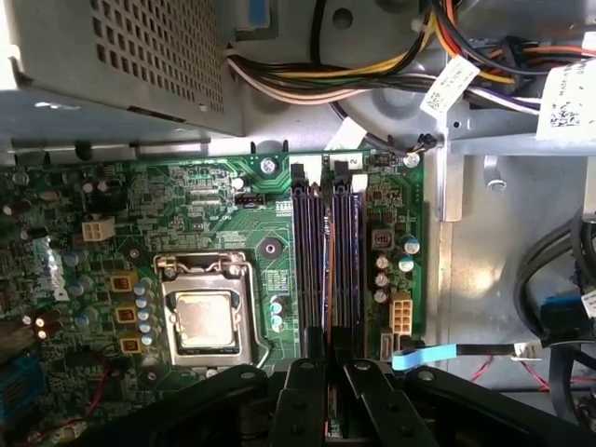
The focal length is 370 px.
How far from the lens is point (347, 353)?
0.13m

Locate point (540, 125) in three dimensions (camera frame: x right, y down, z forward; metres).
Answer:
(0.061, -0.026, 0.091)

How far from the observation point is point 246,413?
10.0cm

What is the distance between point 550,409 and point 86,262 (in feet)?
0.94

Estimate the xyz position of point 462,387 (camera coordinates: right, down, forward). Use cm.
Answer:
(4.3, 4.2, 9.6)

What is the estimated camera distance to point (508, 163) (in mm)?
199

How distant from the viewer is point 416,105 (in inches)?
7.47

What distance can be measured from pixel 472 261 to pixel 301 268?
0.10m

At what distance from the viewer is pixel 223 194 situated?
0.631 ft

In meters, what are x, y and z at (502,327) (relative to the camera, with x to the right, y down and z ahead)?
(0.123, 0.060, 0.220)

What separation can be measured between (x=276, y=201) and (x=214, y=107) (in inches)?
2.56

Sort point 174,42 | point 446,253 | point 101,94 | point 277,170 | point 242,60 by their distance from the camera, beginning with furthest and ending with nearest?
point 446,253 > point 277,170 > point 242,60 > point 174,42 > point 101,94

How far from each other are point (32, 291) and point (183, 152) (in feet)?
0.40

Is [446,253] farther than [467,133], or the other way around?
[446,253]

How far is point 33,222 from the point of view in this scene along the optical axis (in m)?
0.20

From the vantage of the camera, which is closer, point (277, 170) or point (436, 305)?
point (277, 170)

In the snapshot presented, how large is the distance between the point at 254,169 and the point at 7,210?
128 millimetres

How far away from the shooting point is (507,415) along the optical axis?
0.270 feet

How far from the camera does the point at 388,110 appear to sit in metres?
0.19

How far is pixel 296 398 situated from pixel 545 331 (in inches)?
6.91

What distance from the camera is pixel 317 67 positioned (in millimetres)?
178

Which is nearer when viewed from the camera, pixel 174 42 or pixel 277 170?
pixel 174 42

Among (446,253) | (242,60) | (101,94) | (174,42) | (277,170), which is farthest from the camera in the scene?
(446,253)
